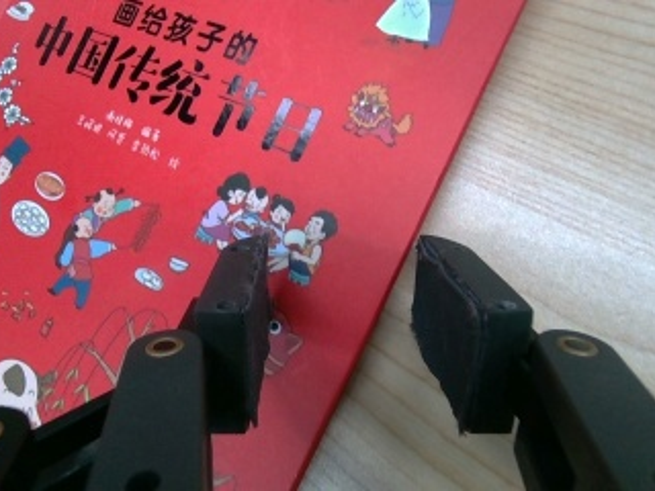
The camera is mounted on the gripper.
* **the cover @ (129, 131) vs the point at (621, 62) closest:** The point at (621, 62).
* **the point at (383, 303) distance from lens:** 10.8 centimeters.
* **proximity winner the point at (74, 205) vs the point at (479, 371):** The point at (479, 371).
* **farthest of the point at (97, 166) and the point at (355, 467):** The point at (97, 166).
* **Euclidean distance the point at (74, 205) to the cover @ (129, 131):** 2.8 centimeters.
* **the point at (19, 93) distance from viewpoint:** 14.6 centimeters.
* **the point at (383, 303)–the point at (355, 467) distance:** 4.1 centimeters.
